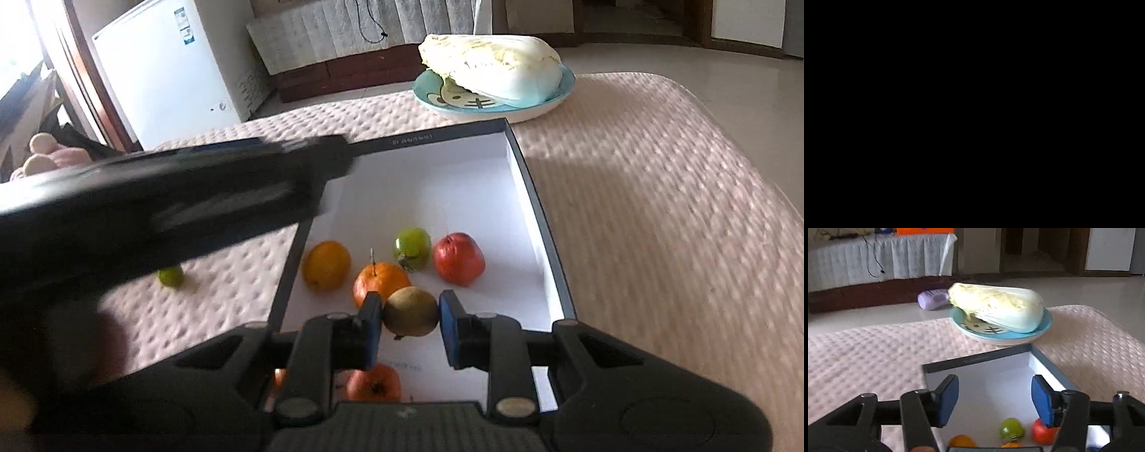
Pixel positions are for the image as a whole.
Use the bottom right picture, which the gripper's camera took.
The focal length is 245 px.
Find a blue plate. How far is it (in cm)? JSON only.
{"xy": [1045, 323], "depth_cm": 47.4}
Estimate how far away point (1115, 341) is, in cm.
46.6
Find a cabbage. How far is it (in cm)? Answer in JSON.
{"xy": [996, 308], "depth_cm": 45.4}
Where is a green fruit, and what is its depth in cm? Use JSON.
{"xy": [1011, 428], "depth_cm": 24.8}
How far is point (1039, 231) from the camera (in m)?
3.387
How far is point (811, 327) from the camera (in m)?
1.314
